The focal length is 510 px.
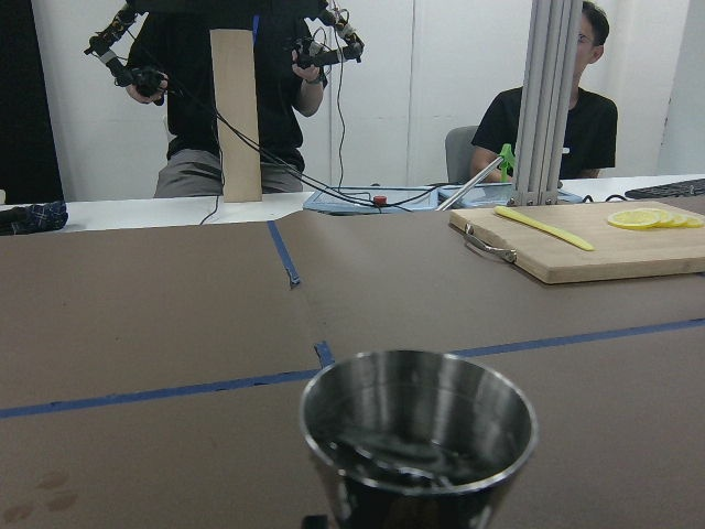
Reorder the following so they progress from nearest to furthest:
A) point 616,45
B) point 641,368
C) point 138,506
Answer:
point 138,506 → point 641,368 → point 616,45

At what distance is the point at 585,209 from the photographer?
69.5 cm

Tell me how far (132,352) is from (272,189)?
1237 mm

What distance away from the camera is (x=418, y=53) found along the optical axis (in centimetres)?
255.0

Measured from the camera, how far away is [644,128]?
2.371 m

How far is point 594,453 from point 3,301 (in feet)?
1.536

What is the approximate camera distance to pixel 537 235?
57.8 centimetres

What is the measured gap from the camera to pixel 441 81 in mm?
2626

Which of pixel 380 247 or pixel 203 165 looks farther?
pixel 203 165

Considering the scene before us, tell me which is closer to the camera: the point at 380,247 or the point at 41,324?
the point at 41,324

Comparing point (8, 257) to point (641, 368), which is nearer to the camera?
point (641, 368)

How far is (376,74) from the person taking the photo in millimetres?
2533

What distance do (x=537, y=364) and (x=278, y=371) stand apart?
175 mm

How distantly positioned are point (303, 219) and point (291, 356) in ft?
1.189

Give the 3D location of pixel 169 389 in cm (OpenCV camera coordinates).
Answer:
(-11.5, 7.6, 31.9)

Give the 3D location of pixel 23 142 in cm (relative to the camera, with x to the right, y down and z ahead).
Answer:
(-134.5, -50.9, 208.2)

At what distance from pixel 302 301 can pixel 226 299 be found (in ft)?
0.220

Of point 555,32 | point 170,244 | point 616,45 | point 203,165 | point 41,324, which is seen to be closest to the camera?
point 41,324

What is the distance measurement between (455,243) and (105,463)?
45.2 centimetres

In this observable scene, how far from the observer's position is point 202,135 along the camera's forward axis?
1544mm

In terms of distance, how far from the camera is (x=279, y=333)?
1.279ft

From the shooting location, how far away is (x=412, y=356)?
21.8cm

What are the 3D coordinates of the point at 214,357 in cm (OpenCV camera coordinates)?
(-9.6, 6.3, 35.6)
